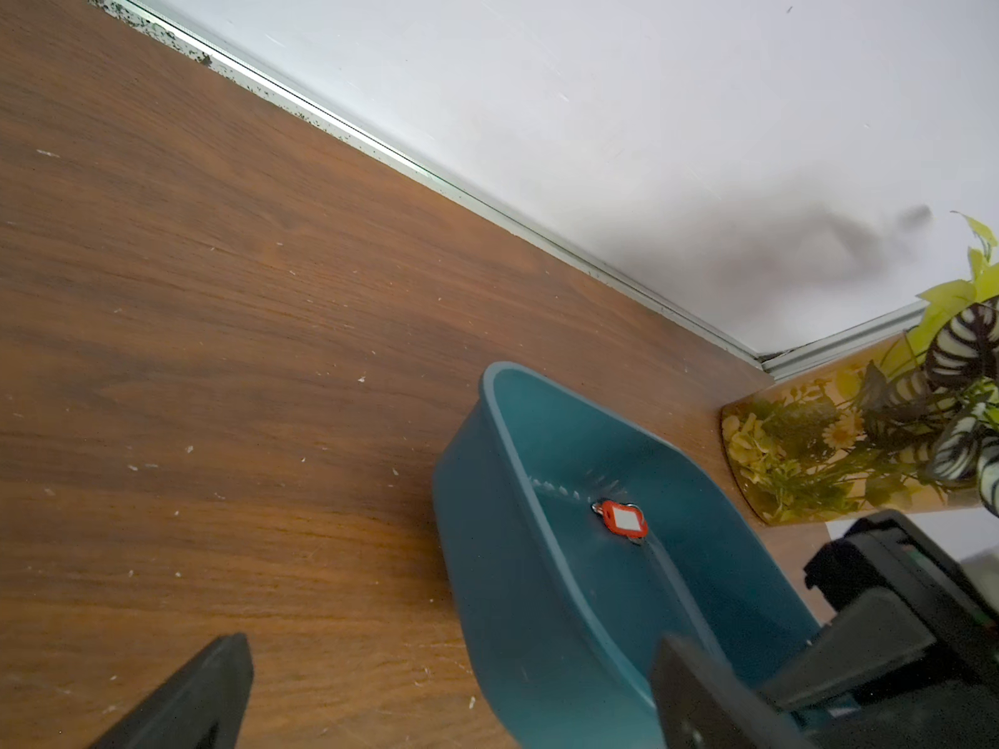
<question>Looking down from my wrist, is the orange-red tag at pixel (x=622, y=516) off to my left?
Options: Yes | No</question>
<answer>No</answer>
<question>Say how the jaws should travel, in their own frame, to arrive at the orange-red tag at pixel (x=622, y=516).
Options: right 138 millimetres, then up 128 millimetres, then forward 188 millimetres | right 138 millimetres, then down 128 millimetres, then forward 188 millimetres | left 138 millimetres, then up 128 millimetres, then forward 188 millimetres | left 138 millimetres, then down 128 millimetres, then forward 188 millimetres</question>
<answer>right 138 millimetres, then down 128 millimetres, then forward 188 millimetres</answer>
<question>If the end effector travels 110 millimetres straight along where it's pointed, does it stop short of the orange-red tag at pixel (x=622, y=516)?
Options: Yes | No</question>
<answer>Yes</answer>
